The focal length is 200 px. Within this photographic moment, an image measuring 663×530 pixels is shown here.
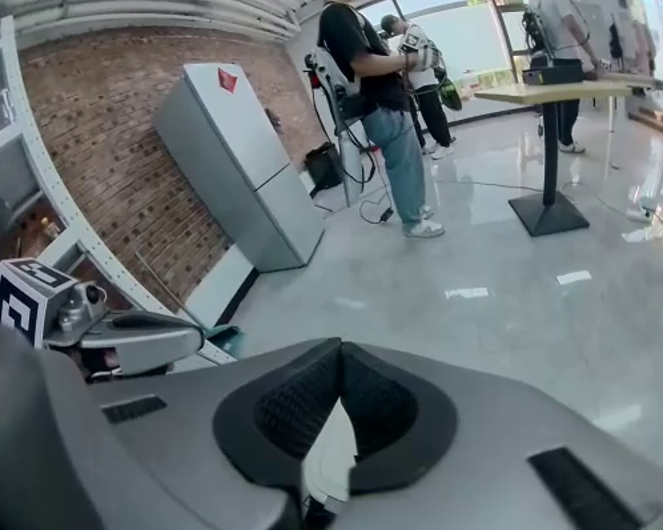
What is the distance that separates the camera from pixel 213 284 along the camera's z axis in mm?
1408

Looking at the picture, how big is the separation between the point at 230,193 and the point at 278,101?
194.7cm

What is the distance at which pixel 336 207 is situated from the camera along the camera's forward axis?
2058mm

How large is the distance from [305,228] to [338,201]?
2.666 feet

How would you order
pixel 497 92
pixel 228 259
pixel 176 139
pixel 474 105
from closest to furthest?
pixel 497 92, pixel 176 139, pixel 228 259, pixel 474 105

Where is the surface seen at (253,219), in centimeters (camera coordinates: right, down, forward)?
(-52.9, -30.2, 129.3)

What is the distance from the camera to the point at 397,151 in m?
0.804

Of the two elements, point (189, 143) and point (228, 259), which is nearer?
point (189, 143)

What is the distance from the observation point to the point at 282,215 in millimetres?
1305

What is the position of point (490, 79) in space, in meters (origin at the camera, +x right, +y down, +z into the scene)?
(2.541, -2.931, 1.845)

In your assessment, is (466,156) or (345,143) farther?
(466,156)

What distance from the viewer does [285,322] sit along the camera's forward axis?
1.192 m

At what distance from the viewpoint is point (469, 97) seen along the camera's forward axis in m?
2.169

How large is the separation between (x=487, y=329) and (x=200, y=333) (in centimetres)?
88.2

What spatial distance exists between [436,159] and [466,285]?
1.758m

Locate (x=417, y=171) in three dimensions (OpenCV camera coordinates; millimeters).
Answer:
(431, -468, 886)

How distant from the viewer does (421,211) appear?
3.510 ft

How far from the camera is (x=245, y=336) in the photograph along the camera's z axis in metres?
1.263

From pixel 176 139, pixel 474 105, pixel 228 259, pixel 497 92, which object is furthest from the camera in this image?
pixel 474 105

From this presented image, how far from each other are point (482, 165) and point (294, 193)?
1.681m

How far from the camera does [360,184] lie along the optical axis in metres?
0.957

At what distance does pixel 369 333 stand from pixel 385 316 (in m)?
0.110

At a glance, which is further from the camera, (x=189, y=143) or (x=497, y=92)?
(x=189, y=143)
